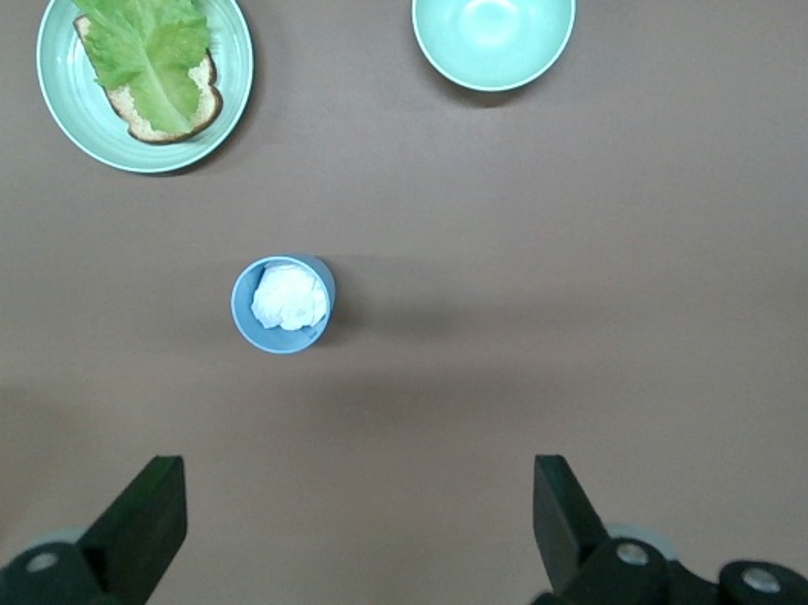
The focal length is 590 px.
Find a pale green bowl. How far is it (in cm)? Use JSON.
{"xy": [494, 5], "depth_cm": 52.8}
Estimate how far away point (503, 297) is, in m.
0.561
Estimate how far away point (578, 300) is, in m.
0.558
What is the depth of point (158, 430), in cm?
58.7
